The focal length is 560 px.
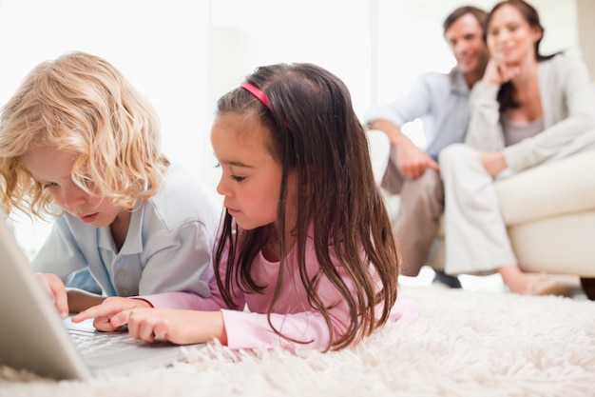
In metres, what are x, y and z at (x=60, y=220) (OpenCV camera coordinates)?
(-0.43, 0.04, 1.02)

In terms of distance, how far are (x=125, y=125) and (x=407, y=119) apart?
1484 millimetres

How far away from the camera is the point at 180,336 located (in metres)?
0.63

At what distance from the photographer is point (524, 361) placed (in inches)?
24.7

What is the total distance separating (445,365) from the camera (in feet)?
2.00

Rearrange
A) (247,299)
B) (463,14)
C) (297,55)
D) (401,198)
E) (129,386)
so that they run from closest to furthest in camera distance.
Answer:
(129,386)
(247,299)
(401,198)
(463,14)
(297,55)

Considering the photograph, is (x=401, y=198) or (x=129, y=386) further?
(x=401, y=198)

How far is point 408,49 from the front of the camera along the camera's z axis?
10.3ft

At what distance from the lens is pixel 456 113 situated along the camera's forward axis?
2199mm

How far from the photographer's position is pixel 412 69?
3156mm

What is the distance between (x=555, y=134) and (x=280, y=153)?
4.32 feet

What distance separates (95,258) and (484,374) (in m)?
0.70

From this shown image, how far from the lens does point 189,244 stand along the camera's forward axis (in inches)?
34.4

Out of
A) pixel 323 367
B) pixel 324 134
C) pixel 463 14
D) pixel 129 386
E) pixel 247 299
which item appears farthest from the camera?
pixel 463 14

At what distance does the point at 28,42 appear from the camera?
2039 millimetres

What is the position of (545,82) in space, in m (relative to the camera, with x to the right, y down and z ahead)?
(0.90, -0.42, 2.02)

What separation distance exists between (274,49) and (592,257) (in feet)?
5.80

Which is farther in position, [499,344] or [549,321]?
[549,321]

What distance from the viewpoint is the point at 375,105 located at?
10.1 feet

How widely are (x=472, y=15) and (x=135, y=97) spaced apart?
1.78 m

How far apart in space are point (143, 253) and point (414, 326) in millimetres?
446

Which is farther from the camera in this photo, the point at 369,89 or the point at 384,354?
the point at 369,89

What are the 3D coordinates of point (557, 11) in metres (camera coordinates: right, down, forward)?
(1.28, -0.92, 2.74)
